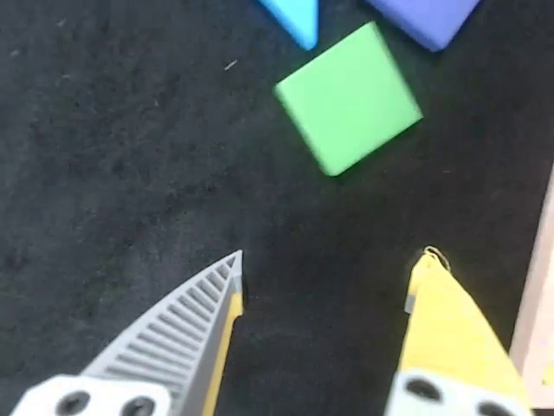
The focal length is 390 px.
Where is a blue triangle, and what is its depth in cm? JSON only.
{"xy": [290, 16], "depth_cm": 11.9}
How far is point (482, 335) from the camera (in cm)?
9.0
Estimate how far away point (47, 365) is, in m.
0.145
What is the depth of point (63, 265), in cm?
13.8
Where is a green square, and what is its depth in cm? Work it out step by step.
Pixel: (348, 97)
Edges: (301, 133), (397, 68)
Size in the image = sqrt((397 - 301)**2 + (133 - 68)**2) = 116 px
Physical size ~ 3.6 cm
Distance = focal length * physical size / size in the image = 390 * 3.6 / 116 = 12.1 cm
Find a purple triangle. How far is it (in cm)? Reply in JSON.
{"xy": [428, 17], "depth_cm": 12.3}
